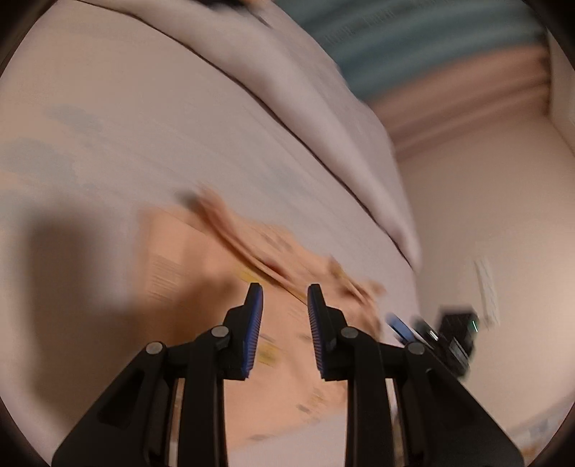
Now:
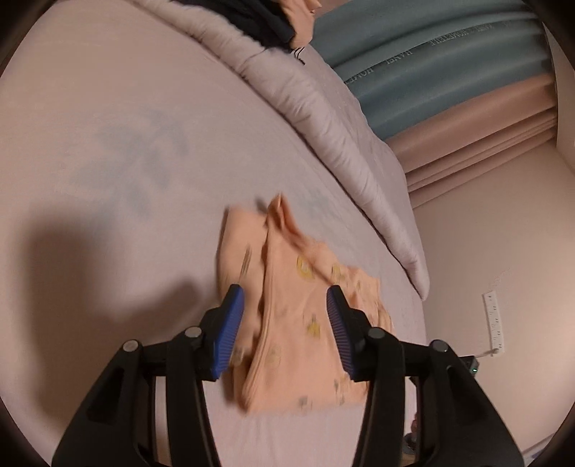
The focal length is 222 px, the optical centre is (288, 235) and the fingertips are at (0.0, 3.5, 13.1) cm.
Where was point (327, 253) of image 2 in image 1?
[291, 245]
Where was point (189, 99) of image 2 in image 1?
[112, 84]
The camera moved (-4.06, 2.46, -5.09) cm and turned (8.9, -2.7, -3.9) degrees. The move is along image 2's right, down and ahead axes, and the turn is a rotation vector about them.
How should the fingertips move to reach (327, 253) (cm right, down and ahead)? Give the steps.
Match in image 1: (291, 245)
Lens distortion: small
Corrected for the turn = (291, 245) rotated by (-8.9, 2.7, 3.9) degrees = (300, 281)
Disparity in y = 281 - 253 = 28 px
Pixels from centre = 281 - 235 = 46 px
Depth = (focal length * move down - pixels from centre * move ahead) / disparity = (222 * 2.46 - 46 * (-5.09)) / 28 = (546.12 - (-234.14)) / 28 = 780.26 / 28 = 27.9 cm
Right of the camera = (x - centre x) * depth / focal length = (327 - 288) * 27.9 / 222 = 4.9 cm
Down from the camera = (y - centre y) * depth / focal length = (253 - 235) * 27.9 / 222 = 2.3 cm
From the fingertips = (right, down, depth) - fingertips = (4.9, 2.3, 27.9) - (0.0, 3.5, 13.1) = (4.9, -1.2, 14.8) cm
If I closed now, would that point be between the fingertips? no
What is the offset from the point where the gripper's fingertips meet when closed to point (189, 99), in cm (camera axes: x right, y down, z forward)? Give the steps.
Match in image 1: (112, 84)
Lens distortion: too large to triangulate
Estimated depth ~ 20.9 cm
Right of the camera ~ -11.9 cm
Down from the camera ~ -16.3 cm
From the fingertips = (right, down, depth) - fingertips = (-11.9, -16.3, 20.9) - (0.0, 3.5, 13.1) = (-11.9, -19.8, 7.8) cm
If I closed now, would that point be between the fingertips? no
